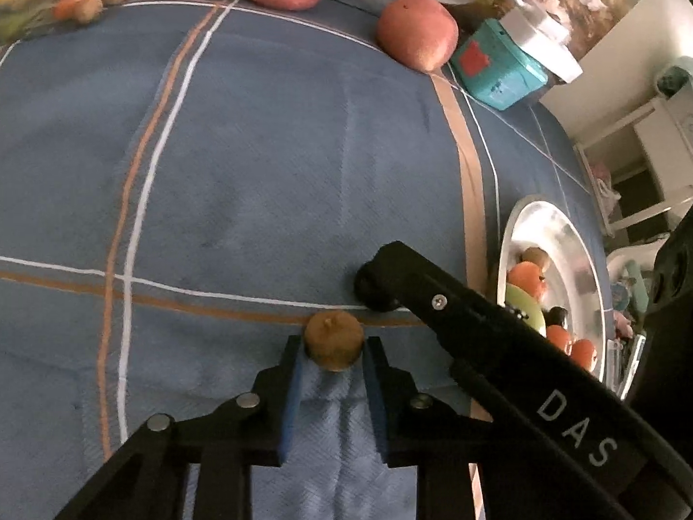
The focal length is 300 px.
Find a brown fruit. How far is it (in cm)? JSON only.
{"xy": [334, 336], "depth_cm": 11.8}
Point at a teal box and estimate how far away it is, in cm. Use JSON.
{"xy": [495, 72], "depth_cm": 22.7}
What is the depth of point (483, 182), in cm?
20.8
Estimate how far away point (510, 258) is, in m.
0.208
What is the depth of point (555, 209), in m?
0.213
